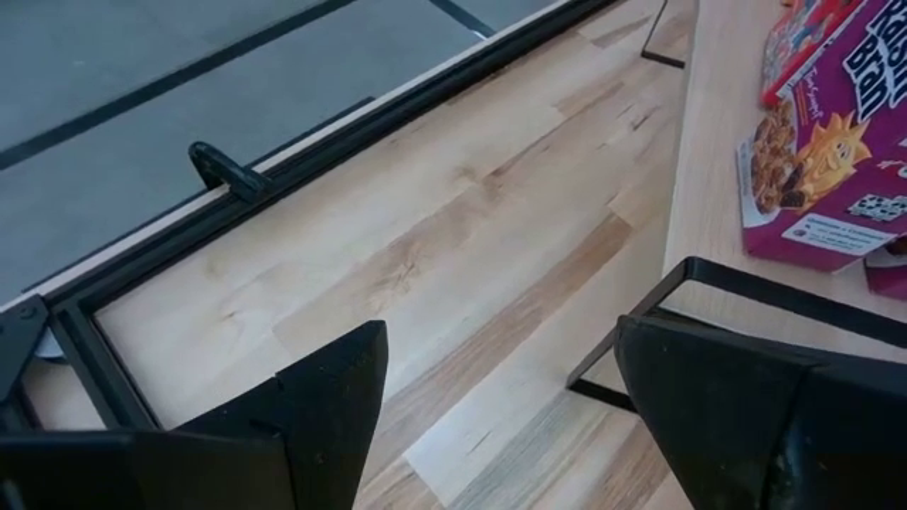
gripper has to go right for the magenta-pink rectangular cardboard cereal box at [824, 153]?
yes
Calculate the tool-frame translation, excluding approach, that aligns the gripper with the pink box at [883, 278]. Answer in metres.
right: 0.190 m; down: 0.026 m
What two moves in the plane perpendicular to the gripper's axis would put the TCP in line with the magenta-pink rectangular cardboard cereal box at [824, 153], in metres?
right: 0.138 m; up: 0.033 m
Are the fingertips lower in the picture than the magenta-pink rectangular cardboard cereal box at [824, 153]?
yes
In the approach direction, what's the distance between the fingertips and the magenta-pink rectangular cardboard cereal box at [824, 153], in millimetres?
92 mm
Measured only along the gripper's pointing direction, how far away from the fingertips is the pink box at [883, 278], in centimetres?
10.2 cm
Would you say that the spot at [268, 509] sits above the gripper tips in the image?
no
